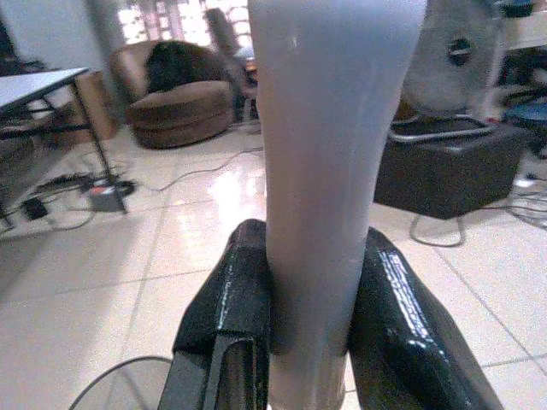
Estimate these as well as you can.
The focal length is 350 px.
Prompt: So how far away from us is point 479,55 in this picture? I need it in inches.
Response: I'd say 44.9 inches.

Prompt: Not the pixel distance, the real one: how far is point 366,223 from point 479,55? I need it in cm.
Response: 135.6 centimetres or so.

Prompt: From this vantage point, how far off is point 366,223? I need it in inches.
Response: Depth: 2.5 inches.

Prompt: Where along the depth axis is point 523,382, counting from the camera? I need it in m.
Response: Maybe 0.779 metres.

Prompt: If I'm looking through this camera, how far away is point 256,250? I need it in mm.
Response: I'd say 73 millimetres.

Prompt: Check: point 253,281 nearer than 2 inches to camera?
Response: no

